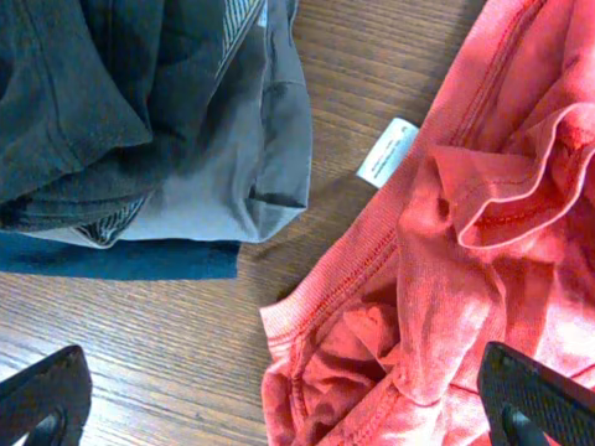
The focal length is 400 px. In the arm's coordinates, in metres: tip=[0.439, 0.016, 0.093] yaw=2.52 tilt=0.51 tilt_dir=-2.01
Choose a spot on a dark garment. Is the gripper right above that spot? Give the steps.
Dark garment: pixel (4, 252)
Going straight down, the gripper lands at: (304, 307)
Gap right in the image ≈ -0.140 m
Gap up in the image ≈ 0.024 m
Image right, in the arm's axes = (cos(yaw), sin(yaw)) = (cos(2.52), sin(2.52)) = (-0.813, 0.582)
Image up, in the arm's axes = (-sin(yaw), cos(yaw)) = (-0.582, -0.813)
Move = gap right × image right + gap up × image up = -0.140 × (-0.813, 0.582) + 0.024 × (-0.582, -0.813) = (0.100, -0.101) m
New position = tip + move = (0.439, 0.016) + (0.100, -0.101) = (0.539, -0.085) m
Distance to move = √(0.100² + (-0.101)²) = 0.142 m
Lined up (within 0.02 m)? 0.142 ≥ 0.02, so no
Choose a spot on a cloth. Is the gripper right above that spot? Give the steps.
Cloth: pixel (511, 247)
Going straight down, the gripper lands at: (304, 307)
Gap right in the image ≈ 0.079 m
Gap up in the image ≈ 0.028 m
Image right, in the arm's axes = (cos(yaw), sin(yaw)) = (cos(2.52), sin(2.52)) = (-0.813, 0.582)
Image up, in the arm's axes = (-sin(yaw), cos(yaw)) = (-0.582, -0.813)
Move = gap right × image right + gap up × image up = 0.079 × (-0.813, 0.582) + 0.028 × (-0.582, -0.813) = (-0.081, 0.023) m
New position = tip + move = (0.439, 0.016) + (-0.081, 0.023) = (0.358, 0.039) m
Distance to move = √((-0.081)² + 0.023²) = 0.084 m
Lined up (within 0.02 m)? 0.084 ≥ 0.02, so no
